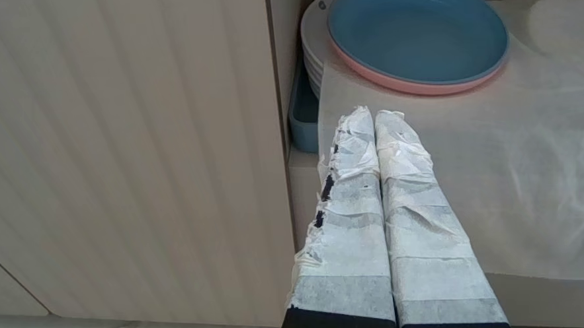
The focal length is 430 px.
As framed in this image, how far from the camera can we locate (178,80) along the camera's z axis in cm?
33.6

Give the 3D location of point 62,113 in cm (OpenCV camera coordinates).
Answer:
(-19.1, -4.3, 37.9)

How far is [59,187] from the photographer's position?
0.46m

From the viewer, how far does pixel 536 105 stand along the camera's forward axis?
0.39 metres

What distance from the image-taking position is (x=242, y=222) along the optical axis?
46.4cm

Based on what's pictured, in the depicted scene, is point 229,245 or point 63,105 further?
point 229,245

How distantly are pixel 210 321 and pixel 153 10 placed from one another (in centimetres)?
50.7

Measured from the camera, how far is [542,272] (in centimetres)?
48.0

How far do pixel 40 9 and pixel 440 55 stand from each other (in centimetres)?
34.5

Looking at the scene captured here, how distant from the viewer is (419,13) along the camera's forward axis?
0.48 meters

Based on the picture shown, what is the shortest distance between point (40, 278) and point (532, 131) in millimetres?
640

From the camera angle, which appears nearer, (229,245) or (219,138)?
(219,138)

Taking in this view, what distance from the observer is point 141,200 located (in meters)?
0.46

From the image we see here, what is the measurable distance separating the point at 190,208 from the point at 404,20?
315 mm

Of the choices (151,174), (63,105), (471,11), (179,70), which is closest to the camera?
(179,70)

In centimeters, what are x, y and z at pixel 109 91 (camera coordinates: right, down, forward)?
(-14.3, -5.8, 35.3)

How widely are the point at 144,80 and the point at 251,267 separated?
279 millimetres

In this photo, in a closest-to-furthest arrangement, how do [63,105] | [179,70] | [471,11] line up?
[179,70] < [63,105] < [471,11]

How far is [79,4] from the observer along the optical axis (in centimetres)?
30.0

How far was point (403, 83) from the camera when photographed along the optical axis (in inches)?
14.84

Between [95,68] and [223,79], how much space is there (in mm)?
97

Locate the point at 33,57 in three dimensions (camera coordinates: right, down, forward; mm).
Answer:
(-192, -80, 339)

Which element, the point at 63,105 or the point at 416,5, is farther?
the point at 416,5
